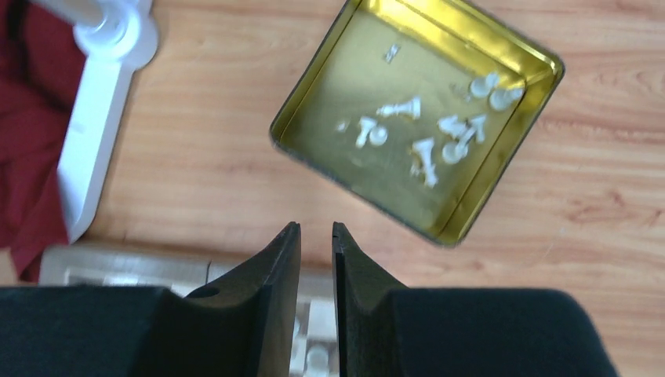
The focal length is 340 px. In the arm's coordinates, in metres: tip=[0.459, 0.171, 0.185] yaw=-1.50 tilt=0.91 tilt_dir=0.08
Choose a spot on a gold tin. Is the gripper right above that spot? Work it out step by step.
Gold tin: at (458, 45)
Spot straight below the gripper: (325, 215)
Offset right in the image ≈ 0.118 m
Offset up in the image ≈ 0.153 m
Image right, in the arm's axes = (cos(yaw), sin(yaw)) = (cos(-1.50), sin(-1.50)) = (0.071, -0.997)
Image up, in the arm's axes = (-sin(yaw), cos(yaw)) = (0.997, 0.071)
Move = offset right · image right + offset up · image up = 0.118 · (0.071, -0.997) + 0.153 · (0.997, 0.071) = (0.161, -0.107) m
New position = tip + move = (0.459, 0.171) + (0.161, -0.107) = (0.620, 0.064) m
Distance to move = √(0.161² + (-0.107)²) = 0.193 m
Lined up (within 0.02 m)? 0.193 ≥ 0.02, so no
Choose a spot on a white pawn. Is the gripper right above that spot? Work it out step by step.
White pawn: at (409, 107)
Spot straight below the gripper: (325, 215)
Offset right in the image ≈ 0.075 m
Offset up in the image ≈ 0.096 m
Image right, in the arm's axes = (cos(yaw), sin(yaw)) = (cos(-1.50), sin(-1.50)) = (0.071, -0.997)
Image up, in the arm's axes = (-sin(yaw), cos(yaw)) = (0.997, 0.071)
Move = offset right · image right + offset up · image up = 0.075 · (0.071, -0.997) + 0.096 · (0.997, 0.071) = (0.101, -0.068) m
New position = tip + move = (0.459, 0.171) + (0.101, -0.068) = (0.560, 0.103) m
Distance to move = √(0.101² + (-0.068)²) = 0.122 m
Lined up (within 0.02 m)? 0.122 ≥ 0.02, so no
